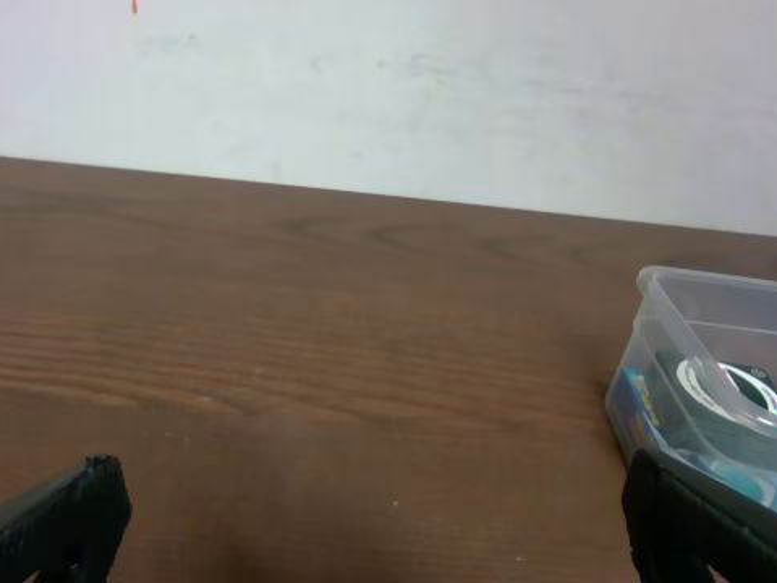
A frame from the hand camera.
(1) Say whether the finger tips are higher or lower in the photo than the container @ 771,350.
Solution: lower
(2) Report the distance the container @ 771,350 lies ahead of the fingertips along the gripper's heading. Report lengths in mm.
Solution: 218 millimeters
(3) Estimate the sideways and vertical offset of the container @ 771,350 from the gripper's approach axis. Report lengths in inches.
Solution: 10.5 inches to the right, then 4.4 inches down
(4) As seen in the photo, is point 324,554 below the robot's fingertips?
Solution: yes
